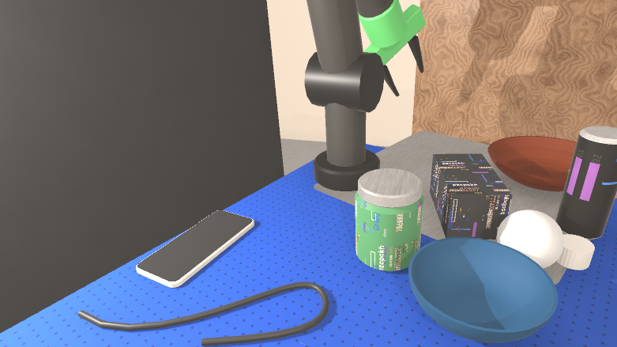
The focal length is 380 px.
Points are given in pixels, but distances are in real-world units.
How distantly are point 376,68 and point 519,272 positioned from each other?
0.339 metres

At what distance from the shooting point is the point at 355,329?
36.7cm

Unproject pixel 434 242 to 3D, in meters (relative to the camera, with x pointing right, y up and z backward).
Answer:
(0.139, -0.075, -0.413)

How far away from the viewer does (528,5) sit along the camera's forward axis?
81.9cm

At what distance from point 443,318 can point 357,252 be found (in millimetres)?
149

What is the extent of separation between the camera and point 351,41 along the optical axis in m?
0.528

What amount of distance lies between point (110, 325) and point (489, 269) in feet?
1.301

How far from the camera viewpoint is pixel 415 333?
356 mm

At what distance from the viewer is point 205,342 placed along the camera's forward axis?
0.359m

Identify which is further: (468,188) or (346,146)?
(346,146)

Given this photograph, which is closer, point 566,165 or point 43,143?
point 43,143

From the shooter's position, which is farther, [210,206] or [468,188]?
[210,206]

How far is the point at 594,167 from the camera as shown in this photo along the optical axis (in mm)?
425

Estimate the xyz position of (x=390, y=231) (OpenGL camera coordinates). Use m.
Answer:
(0.089, -0.063, -0.408)

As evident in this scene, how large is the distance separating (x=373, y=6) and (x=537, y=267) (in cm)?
46.5

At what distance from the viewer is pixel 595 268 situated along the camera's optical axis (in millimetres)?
418

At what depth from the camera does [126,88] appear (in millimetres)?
657
